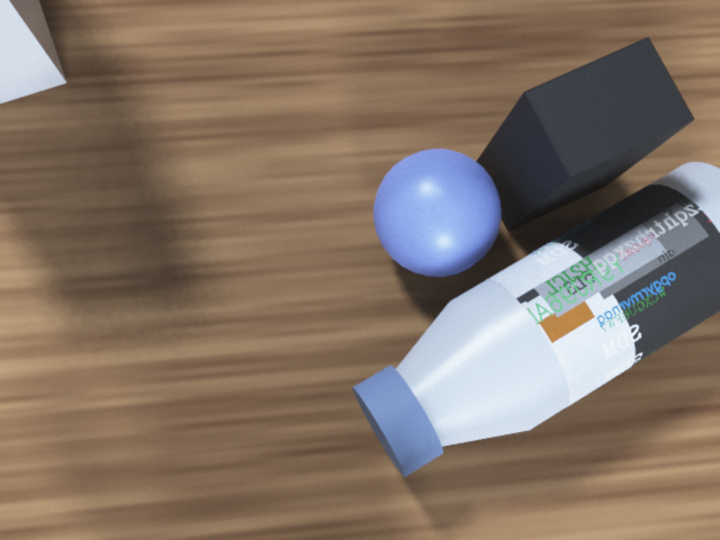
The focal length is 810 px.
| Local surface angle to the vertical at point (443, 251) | 41° |
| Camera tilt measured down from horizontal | 79° |
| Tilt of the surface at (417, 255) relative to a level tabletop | 63° |
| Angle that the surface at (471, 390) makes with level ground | 22° |
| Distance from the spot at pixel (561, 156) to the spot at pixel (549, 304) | 4.2 cm |
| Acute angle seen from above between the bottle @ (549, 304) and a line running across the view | 31° |
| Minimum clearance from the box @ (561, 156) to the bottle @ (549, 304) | 0.8 cm |
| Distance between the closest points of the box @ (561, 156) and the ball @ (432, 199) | 0.4 cm |
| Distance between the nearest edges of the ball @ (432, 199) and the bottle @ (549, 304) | 0.6 cm |
